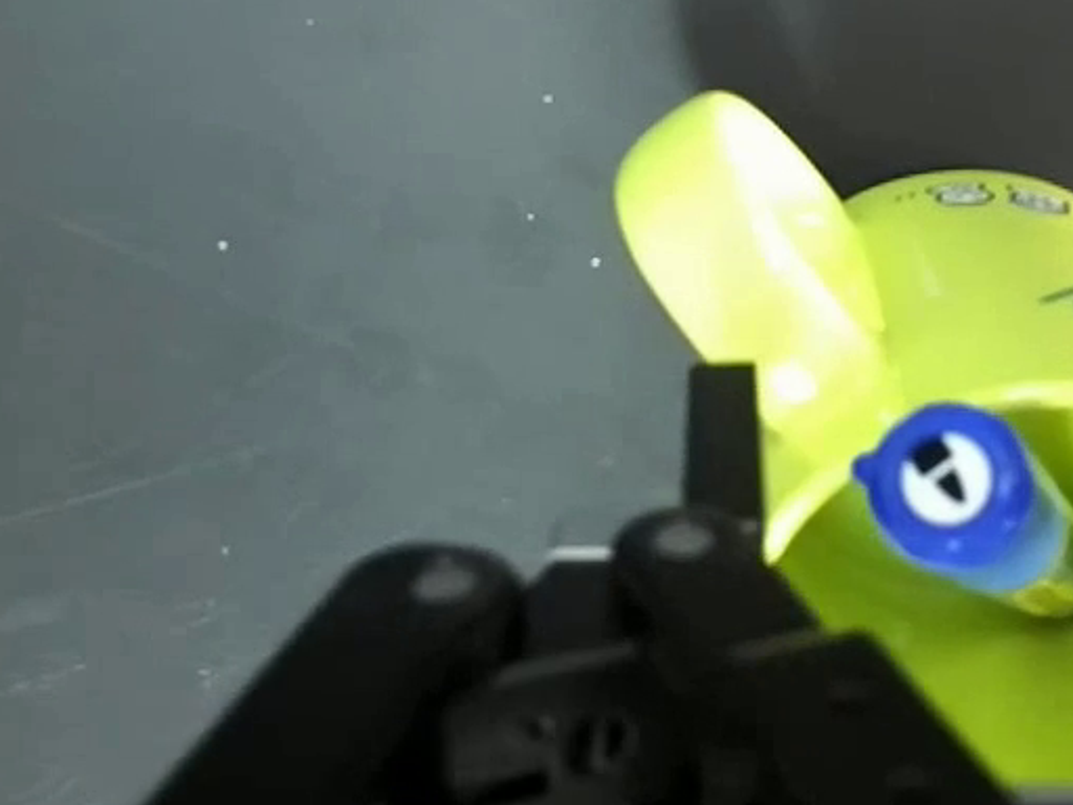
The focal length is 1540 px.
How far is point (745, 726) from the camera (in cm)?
9.4
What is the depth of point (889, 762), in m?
0.09
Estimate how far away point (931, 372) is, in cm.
18.0
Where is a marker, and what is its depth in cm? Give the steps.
Pixel: (979, 525)
Edge pixels: (920, 566), (1044, 476)
Apparent size = √((1044 − 920)² + (566 − 476)²) = 153 px
Physical size ≈ 1.6 cm
Depth = focal length × physical size ÷ apparent size = 1540 × 1.6 ÷ 153 = 16.1 cm
